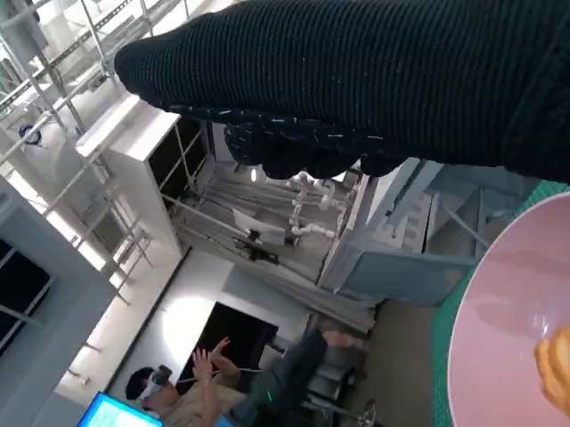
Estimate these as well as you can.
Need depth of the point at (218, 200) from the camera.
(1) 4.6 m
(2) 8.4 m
1
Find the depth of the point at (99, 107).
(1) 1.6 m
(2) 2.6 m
2
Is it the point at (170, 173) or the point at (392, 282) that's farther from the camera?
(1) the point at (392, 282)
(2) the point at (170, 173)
2
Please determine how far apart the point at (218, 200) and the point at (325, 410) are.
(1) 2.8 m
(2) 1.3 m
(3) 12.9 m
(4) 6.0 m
1
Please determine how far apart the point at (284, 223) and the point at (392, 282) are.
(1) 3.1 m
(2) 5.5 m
1
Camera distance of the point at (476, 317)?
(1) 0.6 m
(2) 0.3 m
2
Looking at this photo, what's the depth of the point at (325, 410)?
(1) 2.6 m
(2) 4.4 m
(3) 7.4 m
1
